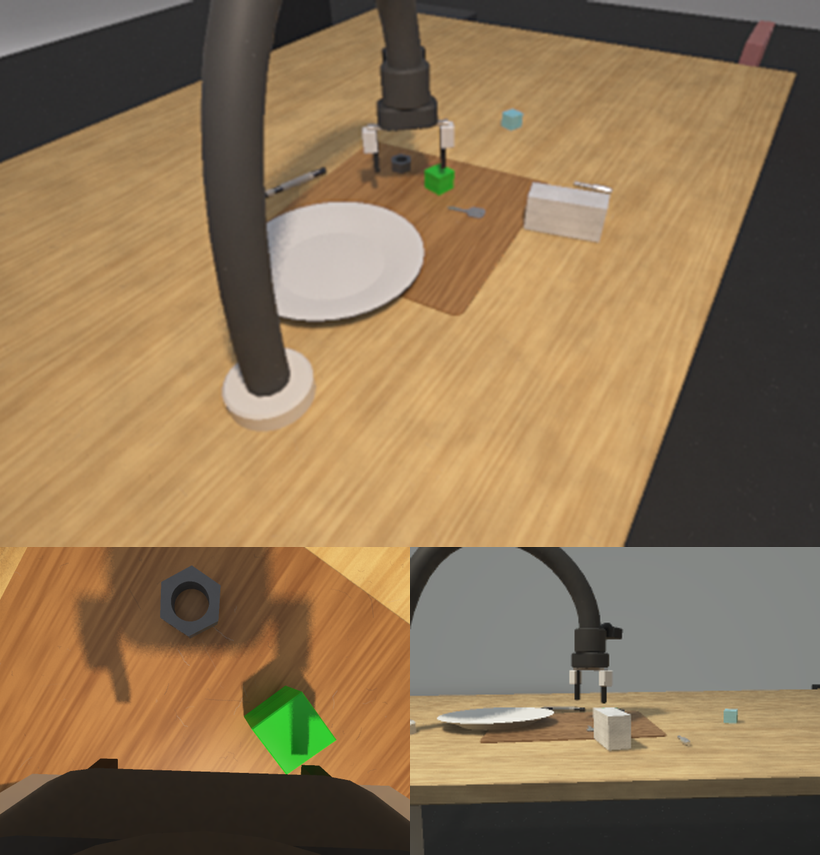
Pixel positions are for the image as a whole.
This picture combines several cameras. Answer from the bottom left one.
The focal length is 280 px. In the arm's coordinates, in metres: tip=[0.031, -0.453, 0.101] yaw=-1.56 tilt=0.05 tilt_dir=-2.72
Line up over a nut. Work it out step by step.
Nut: at (182, 584)
Spot straight below the gripper: (207, 742)
Offset right in the picture ≈ -0.017 m
Offset up in the picture ≈ 0.093 m
Picture right, in the arm's axes = (cos(yaw), sin(yaw)) = (cos(-1.56), sin(-1.56)) = (0.011, -1.000)
Picture up, in the arm's axes = (-sin(yaw), cos(yaw)) = (1.000, 0.011)
Move = offset right × picture right + offset up × picture up = -0.017 × (0.011, -1.000) + 0.093 × (1.000, 0.011) = (0.093, 0.018) m
Target = tip + move = (0.031, -0.453) + (0.093, 0.018) = (0.124, -0.435) m
Length of the move = √(0.093² + 0.018²) = 0.095 m
Lined up before moving (within 0.02 m)? 0.095 ≥ 0.02, so no
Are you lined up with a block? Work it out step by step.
Block: at (289, 728)
Spot straight below the gripper: (207, 742)
Offset right in the picture ≈ 0.042 m
Offset up in the picture ≈ 0.020 m
Picture right, in the arm's axes = (cos(yaw), sin(yaw)) = (cos(-1.56), sin(-1.56)) = (0.011, -1.000)
Picture up, in the arm's axes = (-sin(yaw), cos(yaw)) = (1.000, 0.011)
Move = offset right × picture right + offset up × picture up = 0.042 × (0.011, -1.000) + 0.020 × (1.000, 0.011) = (0.020, -0.042) m
Target = tip + move = (0.031, -0.453) + (0.020, -0.042) = (0.051, -0.495) m
Length of the move = √(0.020² + (-0.042)²) = 0.047 m
Lined up (within 0.02 m)? 0.047 ≥ 0.02, so no
